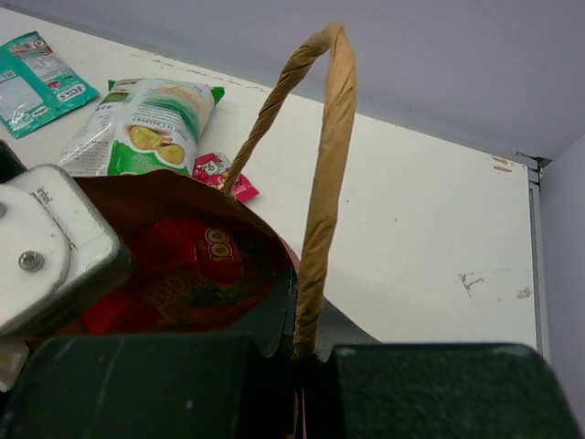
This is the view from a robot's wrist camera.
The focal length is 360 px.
What's the distance from my viewpoint to the surface at (473, 327) in centimeters? Leave out the unit.
=> 46.4
How far apart are the surface at (366, 34) and the surface at (452, 145) in real space, point to point in centimeters? Leave out the unit.
=> 23.5
whats closer to the camera the surface at (418, 388) or the surface at (366, 34)
=> surface at (418, 388)
